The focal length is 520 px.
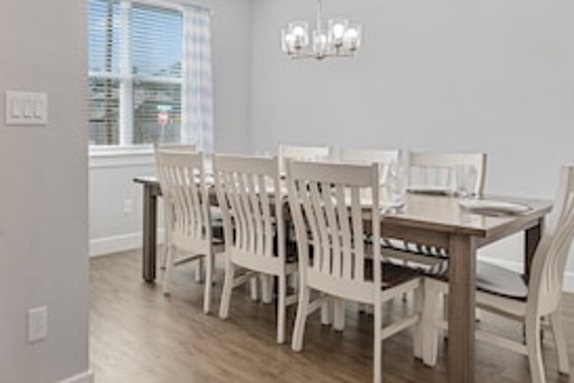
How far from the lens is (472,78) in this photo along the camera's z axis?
4.65 m

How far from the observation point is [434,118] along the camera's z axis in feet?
15.9

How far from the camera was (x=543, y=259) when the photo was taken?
2.62 m

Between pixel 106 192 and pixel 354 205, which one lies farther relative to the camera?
pixel 106 192

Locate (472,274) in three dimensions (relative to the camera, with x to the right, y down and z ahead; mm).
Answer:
(685, 311, 2459)

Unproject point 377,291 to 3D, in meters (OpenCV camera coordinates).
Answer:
(0.35, 0.43, 2.62)

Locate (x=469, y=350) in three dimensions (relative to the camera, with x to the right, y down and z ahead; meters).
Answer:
(0.66, 0.61, 2.45)

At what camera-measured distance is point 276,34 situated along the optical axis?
18.4 feet

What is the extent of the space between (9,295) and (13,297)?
2 centimetres

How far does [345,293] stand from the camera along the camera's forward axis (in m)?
2.71

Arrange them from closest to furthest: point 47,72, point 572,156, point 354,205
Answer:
point 47,72 < point 354,205 < point 572,156

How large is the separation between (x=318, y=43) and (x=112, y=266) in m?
2.34

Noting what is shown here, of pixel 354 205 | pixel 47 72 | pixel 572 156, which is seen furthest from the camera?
pixel 572 156

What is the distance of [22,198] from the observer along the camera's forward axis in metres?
1.72

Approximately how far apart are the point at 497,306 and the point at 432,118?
2.43 meters

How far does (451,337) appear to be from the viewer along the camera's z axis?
2.48m

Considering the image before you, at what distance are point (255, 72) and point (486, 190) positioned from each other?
2548mm

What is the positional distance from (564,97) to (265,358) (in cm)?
294

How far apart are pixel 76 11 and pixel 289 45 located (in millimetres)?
1900

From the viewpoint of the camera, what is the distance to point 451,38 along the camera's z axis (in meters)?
4.69

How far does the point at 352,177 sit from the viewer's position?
249cm

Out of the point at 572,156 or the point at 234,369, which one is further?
the point at 572,156

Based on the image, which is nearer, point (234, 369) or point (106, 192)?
point (234, 369)
